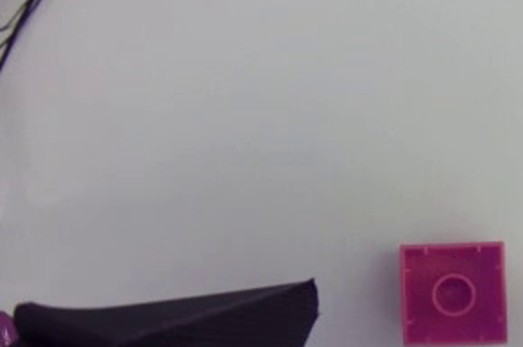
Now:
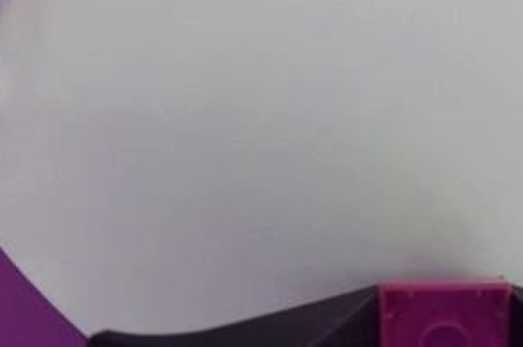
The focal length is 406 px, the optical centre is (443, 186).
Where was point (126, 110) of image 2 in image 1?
[134, 176]
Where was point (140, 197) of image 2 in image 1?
[165, 247]
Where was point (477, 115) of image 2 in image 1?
[438, 99]
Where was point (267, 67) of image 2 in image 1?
[252, 106]
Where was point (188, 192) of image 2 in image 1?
[208, 229]
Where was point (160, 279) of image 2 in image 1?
hidden
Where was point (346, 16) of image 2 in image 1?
[308, 47]
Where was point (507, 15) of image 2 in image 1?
[443, 10]
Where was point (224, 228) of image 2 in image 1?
[247, 251]
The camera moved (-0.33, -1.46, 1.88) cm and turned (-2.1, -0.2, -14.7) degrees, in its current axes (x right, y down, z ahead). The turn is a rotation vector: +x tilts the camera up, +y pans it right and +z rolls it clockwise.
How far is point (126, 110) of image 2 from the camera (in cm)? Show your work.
Same point in image 1: (134, 176)
Lens distortion: too large to triangulate
Estimated depth ≈ 13.5 cm
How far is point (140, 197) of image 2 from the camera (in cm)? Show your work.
Same point in image 1: (165, 247)
Lens distortion: too large to triangulate
Estimated depth ≈ 12.9 cm
